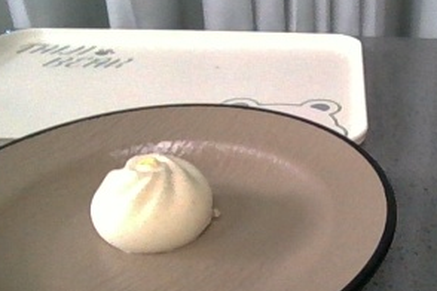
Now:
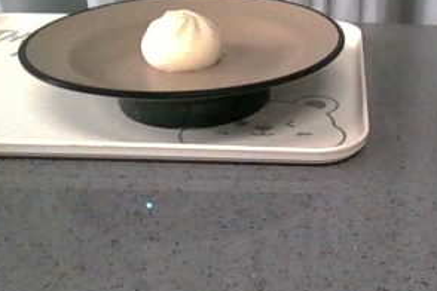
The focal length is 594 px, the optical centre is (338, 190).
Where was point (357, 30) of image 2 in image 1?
[357, 43]
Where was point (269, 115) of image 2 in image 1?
hidden
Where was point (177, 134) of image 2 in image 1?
hidden
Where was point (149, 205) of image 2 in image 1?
hidden
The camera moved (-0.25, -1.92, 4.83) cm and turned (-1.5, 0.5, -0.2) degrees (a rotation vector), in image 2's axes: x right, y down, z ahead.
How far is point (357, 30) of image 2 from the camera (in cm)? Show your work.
Match in image 1: (357, 43)
Lens distortion: small
With the camera's turn undone = (357, 43) rotated by (1.5, -0.5, 0.2) degrees = (352, 26)
Parallax in x = 352 − 357 = -5 px, too small to triangulate
Depth by eye ≈ 56.9 cm
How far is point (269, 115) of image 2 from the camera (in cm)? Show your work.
Match in image 1: hidden, so can't triangulate
Depth by eye ≈ 43.5 cm
